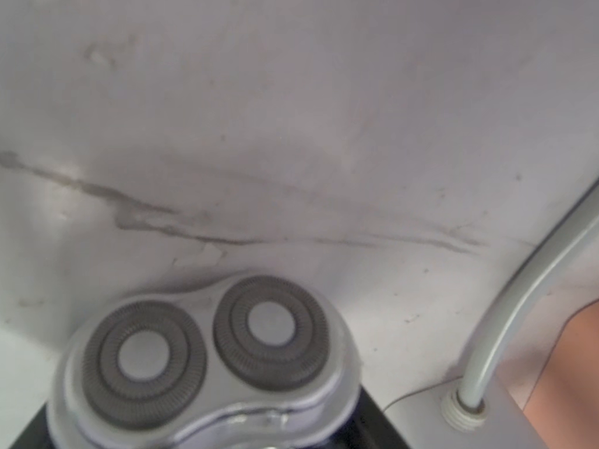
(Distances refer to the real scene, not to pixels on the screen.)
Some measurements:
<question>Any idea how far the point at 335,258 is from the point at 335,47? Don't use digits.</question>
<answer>two inches</answer>
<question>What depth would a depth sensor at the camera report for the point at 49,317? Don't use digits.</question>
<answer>three inches</answer>
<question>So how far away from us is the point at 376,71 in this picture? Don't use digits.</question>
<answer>three inches</answer>
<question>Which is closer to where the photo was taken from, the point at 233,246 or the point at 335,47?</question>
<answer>the point at 335,47</answer>
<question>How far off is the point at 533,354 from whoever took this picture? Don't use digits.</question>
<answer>eight inches</answer>
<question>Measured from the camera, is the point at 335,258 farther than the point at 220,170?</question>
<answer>yes</answer>
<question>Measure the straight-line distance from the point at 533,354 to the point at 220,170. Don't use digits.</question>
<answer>seven inches</answer>
